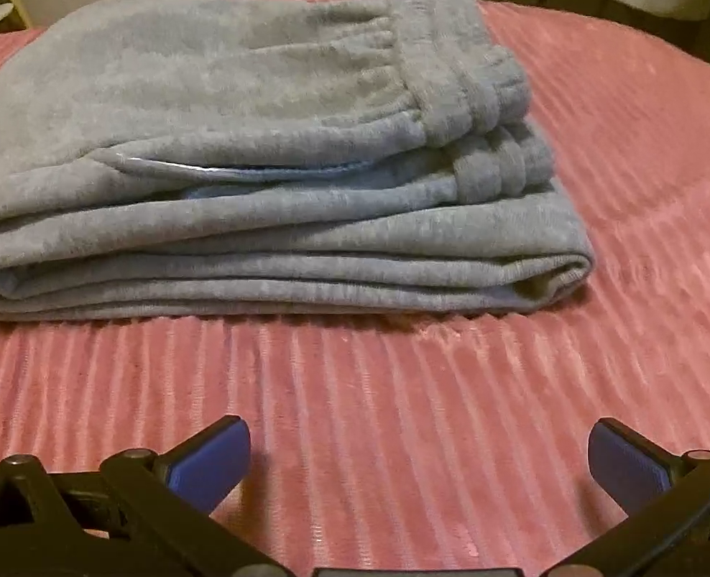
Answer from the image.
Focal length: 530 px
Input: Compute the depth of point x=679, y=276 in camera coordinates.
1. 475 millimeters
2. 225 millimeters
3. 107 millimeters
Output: 2.
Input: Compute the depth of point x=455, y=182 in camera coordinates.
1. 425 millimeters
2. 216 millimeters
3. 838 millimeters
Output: 2.
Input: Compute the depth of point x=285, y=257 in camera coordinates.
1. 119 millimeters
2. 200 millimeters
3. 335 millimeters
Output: 2.
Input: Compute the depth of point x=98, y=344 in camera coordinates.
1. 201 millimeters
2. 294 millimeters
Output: 1.
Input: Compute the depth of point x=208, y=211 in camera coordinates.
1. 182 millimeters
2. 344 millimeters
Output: 1.
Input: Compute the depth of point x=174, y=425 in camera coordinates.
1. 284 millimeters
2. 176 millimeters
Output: 2.
